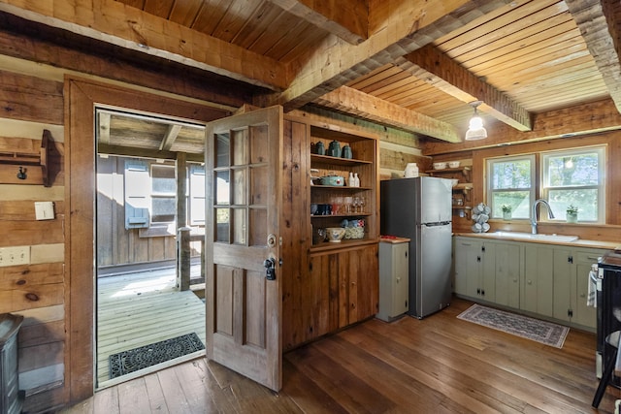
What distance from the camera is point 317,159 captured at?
10.2ft

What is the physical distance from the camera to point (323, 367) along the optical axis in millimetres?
2318

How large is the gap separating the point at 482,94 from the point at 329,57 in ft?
5.37

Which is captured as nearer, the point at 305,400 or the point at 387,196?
the point at 305,400

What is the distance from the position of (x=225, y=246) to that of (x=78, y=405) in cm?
140

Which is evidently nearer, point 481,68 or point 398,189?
point 481,68

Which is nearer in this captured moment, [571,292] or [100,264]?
[571,292]

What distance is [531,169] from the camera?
12.6 feet

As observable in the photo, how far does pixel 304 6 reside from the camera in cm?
137

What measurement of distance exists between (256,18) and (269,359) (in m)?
2.35

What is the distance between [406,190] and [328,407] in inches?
93.6

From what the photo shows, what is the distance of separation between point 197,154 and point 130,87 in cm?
343

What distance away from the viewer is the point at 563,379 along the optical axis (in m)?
2.13

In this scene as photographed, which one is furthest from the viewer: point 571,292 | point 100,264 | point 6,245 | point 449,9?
point 100,264

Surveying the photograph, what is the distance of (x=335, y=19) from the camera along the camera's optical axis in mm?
1521

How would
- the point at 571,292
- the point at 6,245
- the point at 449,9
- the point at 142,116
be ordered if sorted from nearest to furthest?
the point at 449,9 < the point at 6,245 < the point at 142,116 < the point at 571,292

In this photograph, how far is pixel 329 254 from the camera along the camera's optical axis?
2.82 metres

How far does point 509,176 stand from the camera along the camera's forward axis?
407 centimetres

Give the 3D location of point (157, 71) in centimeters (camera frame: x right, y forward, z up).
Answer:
(-120, 218, 107)

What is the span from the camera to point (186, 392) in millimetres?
2023

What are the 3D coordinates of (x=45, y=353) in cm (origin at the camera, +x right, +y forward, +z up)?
(-175, 183, -97)

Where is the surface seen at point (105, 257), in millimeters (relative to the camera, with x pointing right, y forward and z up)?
(-4309, 5828, -1059)

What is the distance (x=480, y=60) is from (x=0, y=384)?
12.4 ft
